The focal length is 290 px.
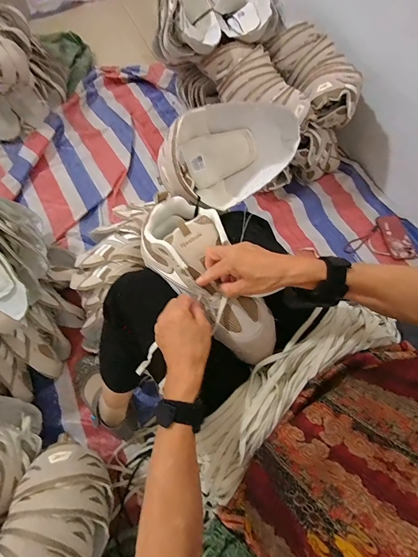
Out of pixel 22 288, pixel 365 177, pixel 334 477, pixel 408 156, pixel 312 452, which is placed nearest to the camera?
pixel 334 477

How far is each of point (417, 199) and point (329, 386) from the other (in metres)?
0.777

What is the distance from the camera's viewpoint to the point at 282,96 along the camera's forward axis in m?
0.769

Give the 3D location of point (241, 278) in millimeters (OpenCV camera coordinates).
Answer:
(41, 0, 364)

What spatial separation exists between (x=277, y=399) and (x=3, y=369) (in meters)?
0.606

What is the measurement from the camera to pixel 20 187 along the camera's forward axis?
0.982 m

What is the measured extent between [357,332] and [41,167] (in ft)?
3.719

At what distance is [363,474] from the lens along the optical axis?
0.241 meters

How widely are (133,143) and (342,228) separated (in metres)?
0.809

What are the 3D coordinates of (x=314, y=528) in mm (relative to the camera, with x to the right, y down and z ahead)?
(74, 176, 205)

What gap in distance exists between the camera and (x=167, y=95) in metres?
1.224

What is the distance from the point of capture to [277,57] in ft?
2.795

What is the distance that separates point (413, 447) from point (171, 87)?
1375mm

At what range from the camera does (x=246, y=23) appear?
2.899 feet

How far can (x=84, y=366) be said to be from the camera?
71.3cm

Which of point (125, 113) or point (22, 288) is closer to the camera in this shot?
point (22, 288)

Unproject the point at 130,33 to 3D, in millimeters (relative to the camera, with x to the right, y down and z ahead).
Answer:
(-390, -1221, 1456)

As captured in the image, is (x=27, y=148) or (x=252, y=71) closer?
(x=252, y=71)

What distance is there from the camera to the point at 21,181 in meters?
0.989

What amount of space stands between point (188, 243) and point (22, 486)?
514 mm

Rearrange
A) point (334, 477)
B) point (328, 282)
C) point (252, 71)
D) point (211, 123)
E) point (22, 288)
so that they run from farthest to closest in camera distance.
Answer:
point (252, 71)
point (22, 288)
point (211, 123)
point (328, 282)
point (334, 477)

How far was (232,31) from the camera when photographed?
2.906 feet

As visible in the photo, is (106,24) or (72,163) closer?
(72,163)
